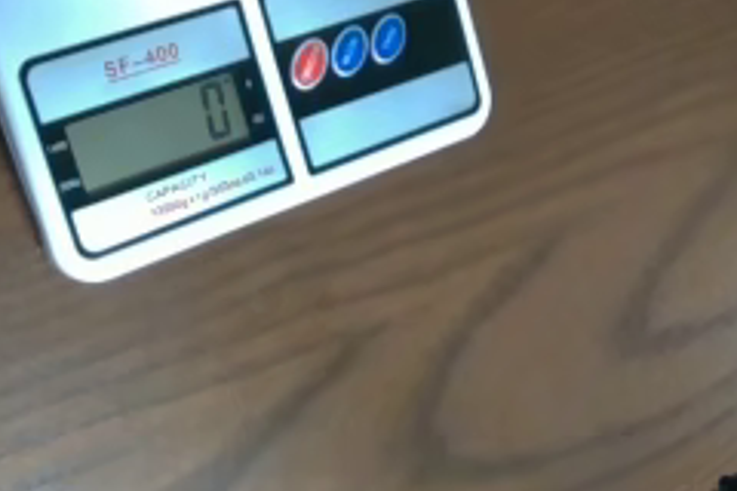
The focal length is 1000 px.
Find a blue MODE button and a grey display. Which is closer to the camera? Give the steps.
Blue MODE button: at (388, 35), depth: about 30.7 cm
Grey display: at (182, 124), depth: about 27.9 cm
Comparison: 27.9 < 30.7
Closer: grey display
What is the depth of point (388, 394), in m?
0.316
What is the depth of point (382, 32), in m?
0.306
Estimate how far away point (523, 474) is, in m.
0.332
